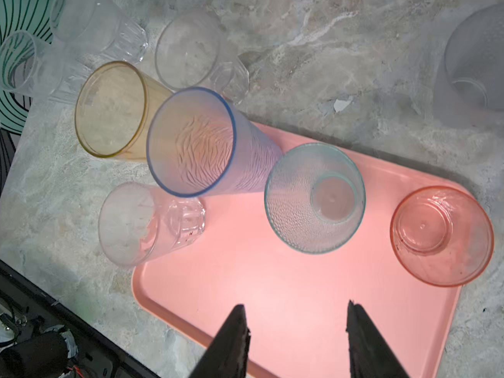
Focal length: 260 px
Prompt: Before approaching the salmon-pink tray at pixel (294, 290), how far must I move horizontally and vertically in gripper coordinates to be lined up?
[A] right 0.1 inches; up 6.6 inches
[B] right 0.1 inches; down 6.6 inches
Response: [B]

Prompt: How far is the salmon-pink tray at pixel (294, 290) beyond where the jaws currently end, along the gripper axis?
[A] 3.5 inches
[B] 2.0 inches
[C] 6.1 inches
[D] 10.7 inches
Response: [C]

